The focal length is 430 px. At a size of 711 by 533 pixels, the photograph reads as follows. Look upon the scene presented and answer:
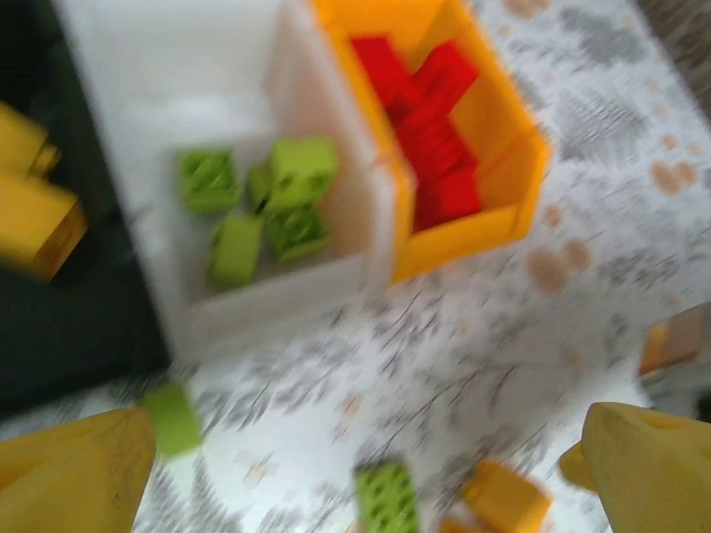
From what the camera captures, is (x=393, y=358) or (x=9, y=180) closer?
(x=9, y=180)

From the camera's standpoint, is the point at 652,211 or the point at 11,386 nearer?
the point at 11,386

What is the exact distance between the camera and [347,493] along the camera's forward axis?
237 mm

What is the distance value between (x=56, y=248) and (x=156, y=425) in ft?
0.33

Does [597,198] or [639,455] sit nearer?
[639,455]

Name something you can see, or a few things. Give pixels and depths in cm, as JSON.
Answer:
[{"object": "black bin", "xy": [67, 322], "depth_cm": 21.6}]

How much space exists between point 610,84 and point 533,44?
10.2 cm

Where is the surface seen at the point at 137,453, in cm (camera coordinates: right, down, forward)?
(-4.6, 3.8, 8.8)

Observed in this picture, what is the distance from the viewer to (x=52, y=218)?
0.657ft

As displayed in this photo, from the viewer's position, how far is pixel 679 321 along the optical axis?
5.50 inches

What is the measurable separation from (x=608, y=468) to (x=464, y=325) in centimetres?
21.6

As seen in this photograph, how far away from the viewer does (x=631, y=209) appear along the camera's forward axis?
408 mm

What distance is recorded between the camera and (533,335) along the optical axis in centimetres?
31.7

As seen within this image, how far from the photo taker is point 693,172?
46.5 centimetres

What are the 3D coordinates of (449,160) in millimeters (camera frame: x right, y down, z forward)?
(56, -67, 270)

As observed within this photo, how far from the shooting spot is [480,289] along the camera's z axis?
0.32 m

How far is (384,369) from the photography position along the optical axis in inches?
10.60

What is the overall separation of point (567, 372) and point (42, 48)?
1.229 feet
